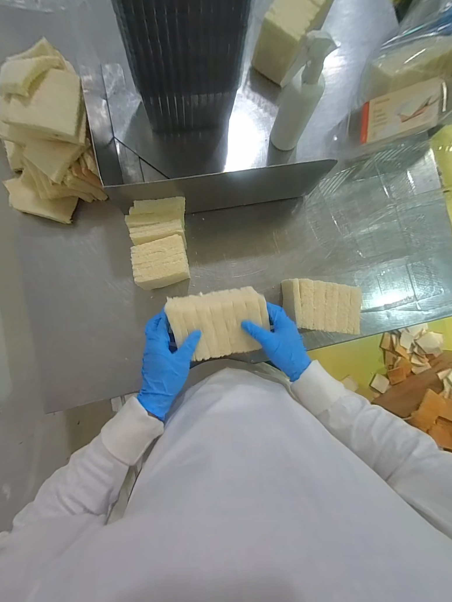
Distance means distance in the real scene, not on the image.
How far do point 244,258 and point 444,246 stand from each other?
52.0 centimetres

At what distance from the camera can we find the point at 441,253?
593mm

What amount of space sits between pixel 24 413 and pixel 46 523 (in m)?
0.425

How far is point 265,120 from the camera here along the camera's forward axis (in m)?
0.585

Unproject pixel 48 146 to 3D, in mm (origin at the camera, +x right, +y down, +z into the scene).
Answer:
(-298, -260, 390)

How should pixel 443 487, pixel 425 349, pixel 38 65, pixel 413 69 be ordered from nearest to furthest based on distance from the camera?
pixel 443 487, pixel 38 65, pixel 413 69, pixel 425 349

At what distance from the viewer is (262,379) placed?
407 millimetres

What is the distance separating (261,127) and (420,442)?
70.2cm

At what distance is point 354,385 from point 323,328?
1.164 m

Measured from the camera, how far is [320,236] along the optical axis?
559 millimetres

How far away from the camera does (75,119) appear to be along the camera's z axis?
373mm

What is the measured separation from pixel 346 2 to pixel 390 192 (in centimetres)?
61.5

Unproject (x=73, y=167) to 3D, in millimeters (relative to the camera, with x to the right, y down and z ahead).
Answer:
(-274, -240, 416)

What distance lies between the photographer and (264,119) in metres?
0.585

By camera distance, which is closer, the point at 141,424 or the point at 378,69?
the point at 141,424

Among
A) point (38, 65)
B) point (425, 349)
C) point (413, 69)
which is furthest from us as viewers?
point (425, 349)

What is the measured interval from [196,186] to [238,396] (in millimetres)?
441

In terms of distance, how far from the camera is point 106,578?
160mm

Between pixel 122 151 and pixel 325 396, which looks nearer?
pixel 325 396

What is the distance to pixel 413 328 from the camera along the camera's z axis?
145.0 cm

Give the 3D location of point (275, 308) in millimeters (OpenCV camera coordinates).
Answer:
(89, 14, 421)

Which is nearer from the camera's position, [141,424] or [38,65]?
[141,424]

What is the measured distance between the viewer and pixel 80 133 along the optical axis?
393mm
